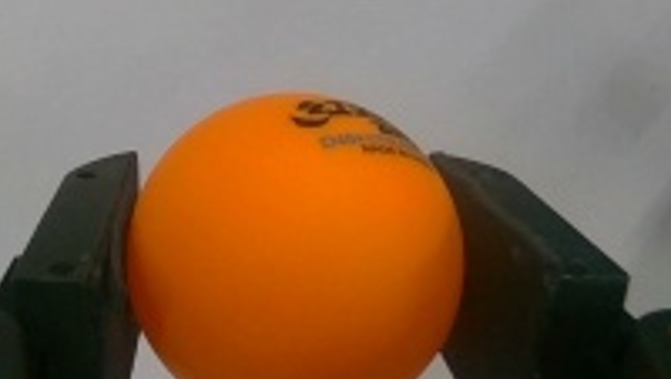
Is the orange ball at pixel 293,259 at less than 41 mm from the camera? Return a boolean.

False

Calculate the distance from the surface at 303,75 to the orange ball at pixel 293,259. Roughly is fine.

About 234 mm, straight-line.

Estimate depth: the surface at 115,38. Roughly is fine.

Close to 284 mm.

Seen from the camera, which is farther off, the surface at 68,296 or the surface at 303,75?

The surface at 303,75 is deeper.

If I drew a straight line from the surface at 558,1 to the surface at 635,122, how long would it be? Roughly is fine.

Close to 69 mm.

